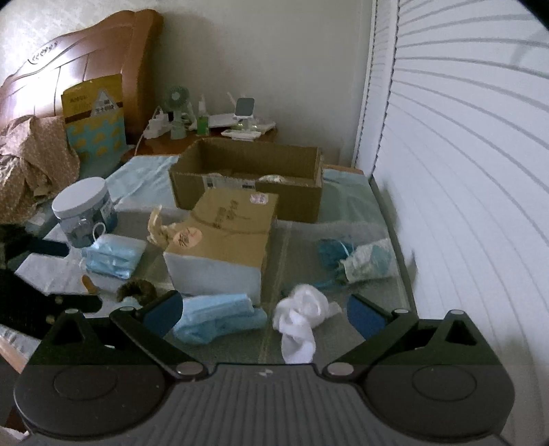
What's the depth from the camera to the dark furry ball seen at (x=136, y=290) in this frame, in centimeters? 25.2 cm or so.
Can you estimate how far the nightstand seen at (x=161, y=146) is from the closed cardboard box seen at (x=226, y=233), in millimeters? About 699 mm, straight-line.
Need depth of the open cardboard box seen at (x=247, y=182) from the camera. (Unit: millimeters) Somewhere near 340 mm.
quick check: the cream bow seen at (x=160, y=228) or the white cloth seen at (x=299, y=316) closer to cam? The white cloth is nearer the lens.
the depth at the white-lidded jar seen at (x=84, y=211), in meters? Roughly 0.290 m.
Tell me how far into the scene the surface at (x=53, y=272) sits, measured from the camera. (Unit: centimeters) The camera is 27.2 cm from the surface at (x=53, y=272).
